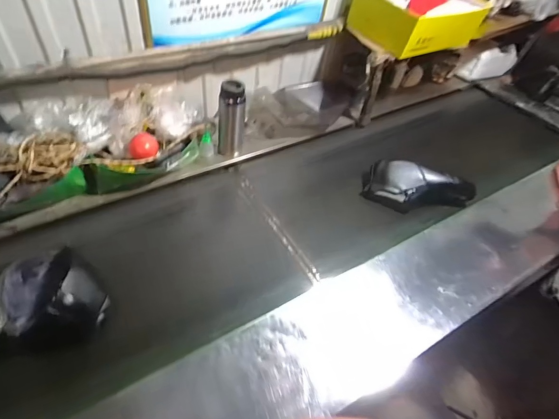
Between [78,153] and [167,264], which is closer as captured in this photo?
[78,153]

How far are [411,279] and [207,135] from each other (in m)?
0.686

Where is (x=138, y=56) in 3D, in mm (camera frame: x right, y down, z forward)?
(-381, -410, 886)

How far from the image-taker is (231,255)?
1.001 m

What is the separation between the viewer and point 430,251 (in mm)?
948

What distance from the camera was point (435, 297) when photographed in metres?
0.852

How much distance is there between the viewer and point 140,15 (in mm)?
829

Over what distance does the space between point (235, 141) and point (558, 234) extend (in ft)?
3.158

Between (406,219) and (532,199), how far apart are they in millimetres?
376

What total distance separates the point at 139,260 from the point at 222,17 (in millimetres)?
742

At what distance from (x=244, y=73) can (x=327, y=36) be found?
291 millimetres

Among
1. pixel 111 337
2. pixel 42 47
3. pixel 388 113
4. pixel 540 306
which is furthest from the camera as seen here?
pixel 388 113

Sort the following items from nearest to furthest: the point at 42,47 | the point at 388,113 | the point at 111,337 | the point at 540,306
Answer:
the point at 42,47 < the point at 111,337 < the point at 540,306 < the point at 388,113

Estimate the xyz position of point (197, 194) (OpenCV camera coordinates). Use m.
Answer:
(-0.260, -0.048, 1.044)

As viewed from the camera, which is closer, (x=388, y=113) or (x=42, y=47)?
(x=42, y=47)

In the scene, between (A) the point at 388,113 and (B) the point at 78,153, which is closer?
(B) the point at 78,153

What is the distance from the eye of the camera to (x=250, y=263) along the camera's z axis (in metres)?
0.980

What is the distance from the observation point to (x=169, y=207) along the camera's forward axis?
1.026 metres

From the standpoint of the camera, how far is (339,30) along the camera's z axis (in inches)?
44.39

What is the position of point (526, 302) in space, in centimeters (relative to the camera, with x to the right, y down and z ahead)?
(72.2, 27.6, 109.2)

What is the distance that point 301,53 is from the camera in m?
1.179

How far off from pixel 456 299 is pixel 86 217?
99.6 centimetres

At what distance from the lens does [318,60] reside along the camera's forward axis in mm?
1217
